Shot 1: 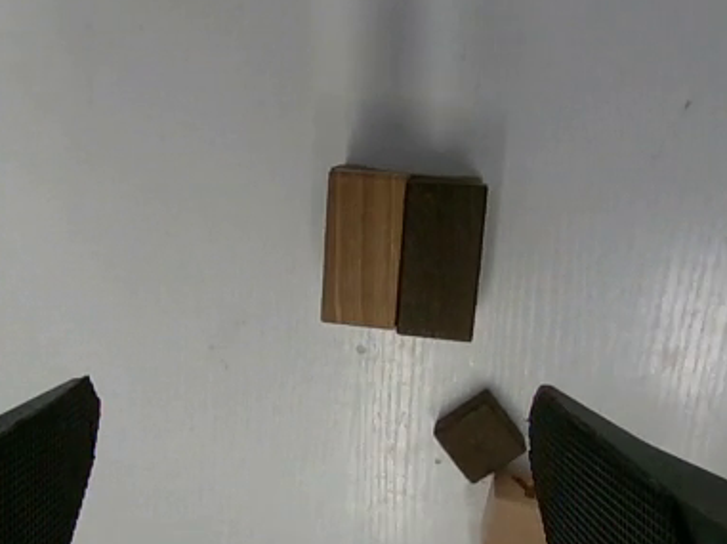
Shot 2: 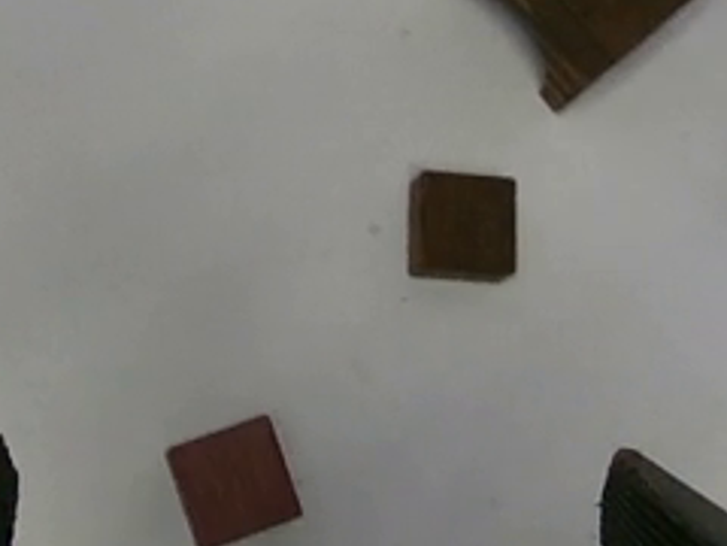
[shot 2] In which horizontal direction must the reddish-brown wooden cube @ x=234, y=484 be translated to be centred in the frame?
right
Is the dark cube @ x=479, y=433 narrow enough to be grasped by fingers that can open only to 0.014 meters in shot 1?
no
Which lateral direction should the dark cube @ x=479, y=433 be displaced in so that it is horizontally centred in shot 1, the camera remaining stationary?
left
